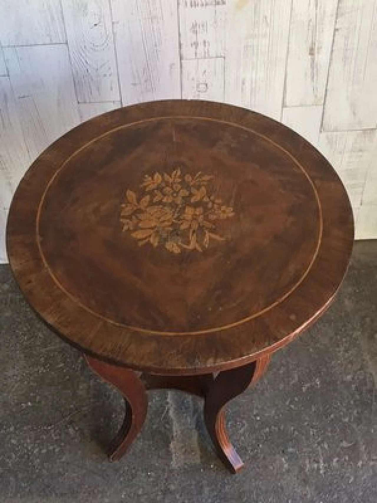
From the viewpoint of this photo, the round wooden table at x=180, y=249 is 1.4m away.
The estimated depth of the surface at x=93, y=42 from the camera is 1.6m.
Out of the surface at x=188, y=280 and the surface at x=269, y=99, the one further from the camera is the surface at x=269, y=99.
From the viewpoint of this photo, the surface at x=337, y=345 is 1.9m away.
